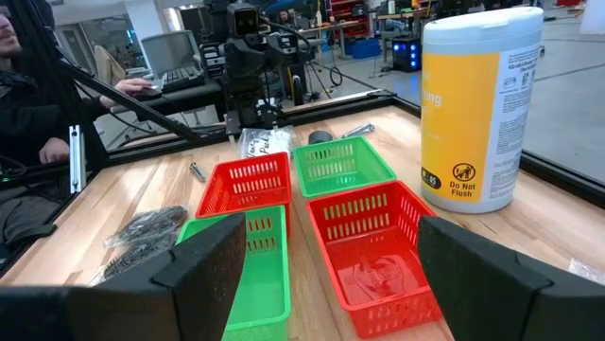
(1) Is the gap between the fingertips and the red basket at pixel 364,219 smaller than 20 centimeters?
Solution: no
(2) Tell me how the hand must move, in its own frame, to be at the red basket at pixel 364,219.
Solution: 6.2 centimeters to the right, then 12.4 centimeters down, then 22.3 centimeters forward
